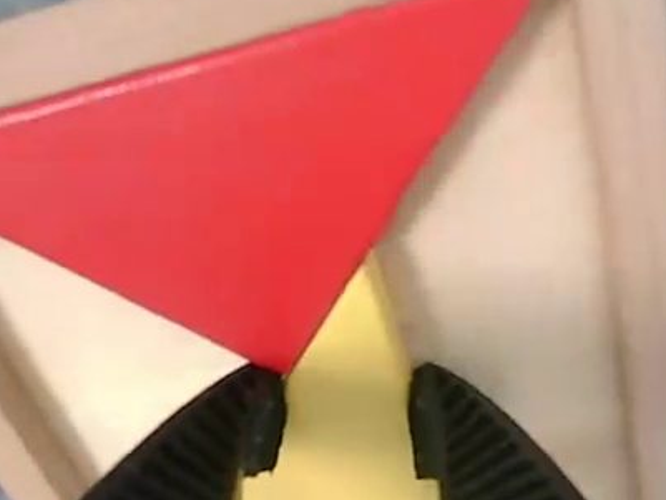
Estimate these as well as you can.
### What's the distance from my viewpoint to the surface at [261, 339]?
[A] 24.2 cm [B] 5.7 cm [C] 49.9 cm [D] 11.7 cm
D

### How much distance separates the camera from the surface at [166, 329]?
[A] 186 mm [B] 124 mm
B

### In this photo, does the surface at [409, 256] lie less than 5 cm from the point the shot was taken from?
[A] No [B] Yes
A

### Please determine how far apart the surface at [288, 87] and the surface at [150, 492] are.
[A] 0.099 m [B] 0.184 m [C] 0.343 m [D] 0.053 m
D

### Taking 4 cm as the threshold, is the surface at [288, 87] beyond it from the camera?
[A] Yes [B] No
A

